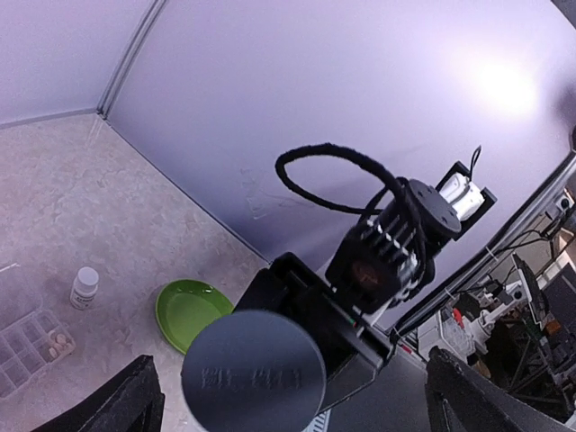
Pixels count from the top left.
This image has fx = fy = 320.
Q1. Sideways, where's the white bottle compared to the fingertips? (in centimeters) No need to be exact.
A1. left by 25

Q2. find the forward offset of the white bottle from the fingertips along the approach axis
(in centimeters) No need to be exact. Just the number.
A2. 20

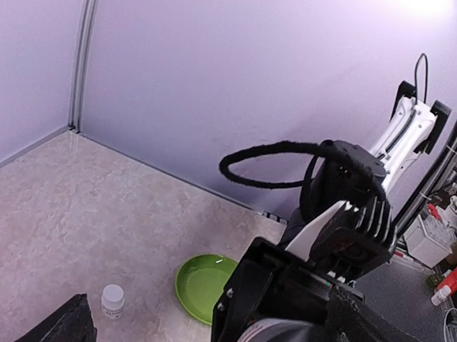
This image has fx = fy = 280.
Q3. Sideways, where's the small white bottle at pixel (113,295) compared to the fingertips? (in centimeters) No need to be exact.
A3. left by 13

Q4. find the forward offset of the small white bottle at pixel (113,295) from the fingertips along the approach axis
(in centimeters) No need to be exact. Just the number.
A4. 17

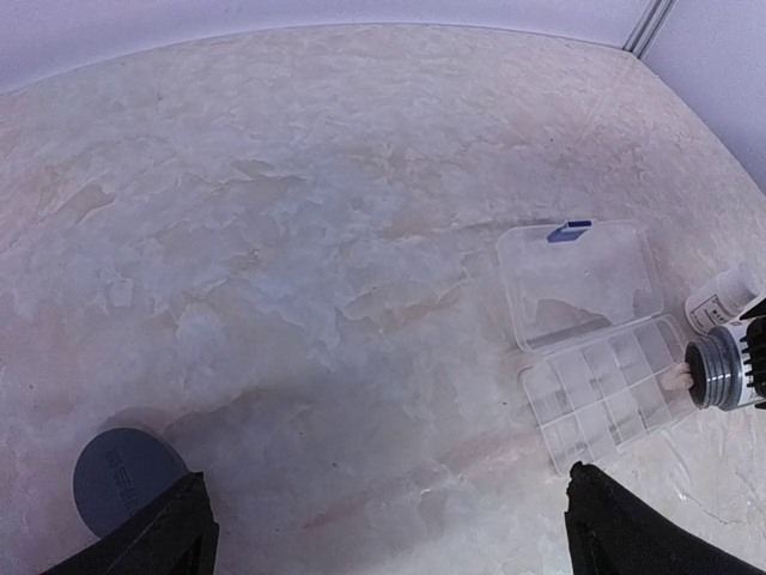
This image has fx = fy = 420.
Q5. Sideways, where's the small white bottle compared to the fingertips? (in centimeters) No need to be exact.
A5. right by 24

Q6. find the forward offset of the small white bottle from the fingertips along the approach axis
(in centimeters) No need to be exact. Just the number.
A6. 14

